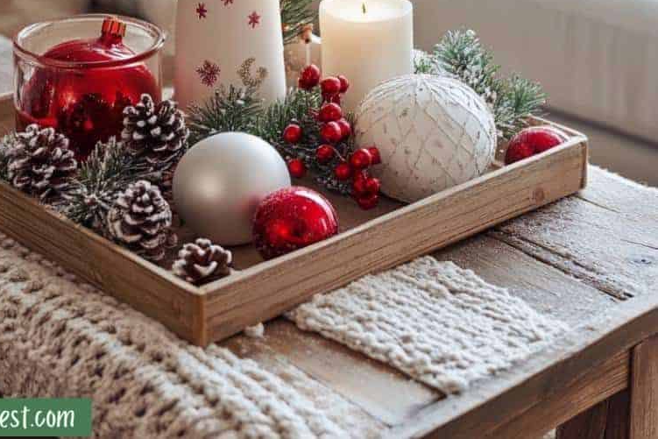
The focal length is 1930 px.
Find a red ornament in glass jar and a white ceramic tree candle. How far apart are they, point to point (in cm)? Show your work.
Red ornament in glass jar: pixel (85, 74), depth ≈ 153.1 cm
White ceramic tree candle: pixel (228, 13), depth ≈ 157.5 cm
Gap across the image ≈ 12.3 cm
Depth gap = 157.5 − 153.1 = 4.4 cm
Total distance = √(gap across the image² + depth gap²) = √(12.3² + 4.4²) = 13.1 cm
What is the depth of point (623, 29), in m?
2.082
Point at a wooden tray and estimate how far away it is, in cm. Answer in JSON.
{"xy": [251, 278], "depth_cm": 136.8}
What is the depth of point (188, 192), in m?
1.466
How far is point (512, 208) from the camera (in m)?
1.531
